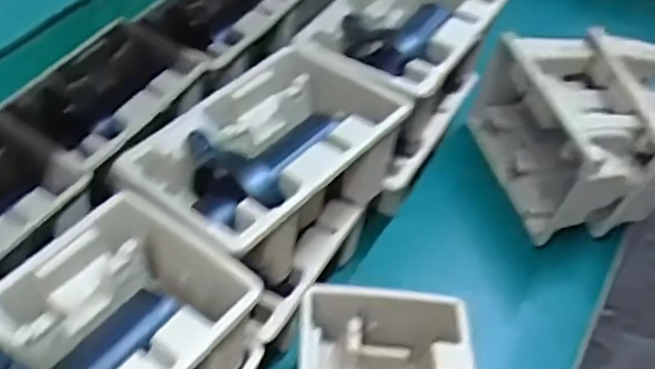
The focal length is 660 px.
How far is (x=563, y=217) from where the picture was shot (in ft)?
2.563

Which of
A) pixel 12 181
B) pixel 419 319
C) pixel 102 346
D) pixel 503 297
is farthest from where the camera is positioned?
pixel 503 297

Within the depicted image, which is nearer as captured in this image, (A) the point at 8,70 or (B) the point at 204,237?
(B) the point at 204,237

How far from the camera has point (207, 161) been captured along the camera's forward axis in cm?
55.6

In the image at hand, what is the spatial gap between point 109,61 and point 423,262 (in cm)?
43.1

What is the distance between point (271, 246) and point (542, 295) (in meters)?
0.350

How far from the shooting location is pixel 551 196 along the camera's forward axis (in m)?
0.821

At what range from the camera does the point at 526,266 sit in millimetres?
779

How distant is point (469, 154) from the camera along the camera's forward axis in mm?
883

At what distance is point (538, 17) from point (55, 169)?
36.27 inches

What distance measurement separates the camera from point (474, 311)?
2.429ft

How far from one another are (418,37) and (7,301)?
453 millimetres

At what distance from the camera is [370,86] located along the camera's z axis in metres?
0.616

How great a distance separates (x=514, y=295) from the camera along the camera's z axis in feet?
2.467

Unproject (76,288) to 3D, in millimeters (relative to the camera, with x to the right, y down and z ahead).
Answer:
(-182, 75, 460)

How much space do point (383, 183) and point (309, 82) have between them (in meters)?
0.134

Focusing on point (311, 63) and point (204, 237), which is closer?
point (204, 237)

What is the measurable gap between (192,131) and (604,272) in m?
0.519

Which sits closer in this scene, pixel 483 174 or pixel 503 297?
pixel 503 297

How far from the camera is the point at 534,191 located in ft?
2.754

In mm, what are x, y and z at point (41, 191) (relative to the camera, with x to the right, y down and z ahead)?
(-285, 7, 633)

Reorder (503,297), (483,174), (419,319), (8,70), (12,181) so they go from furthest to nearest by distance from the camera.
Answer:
1. (8,70)
2. (483,174)
3. (503,297)
4. (12,181)
5. (419,319)

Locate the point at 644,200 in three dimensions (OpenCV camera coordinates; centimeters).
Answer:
(34.7, 1.9, 76.9)
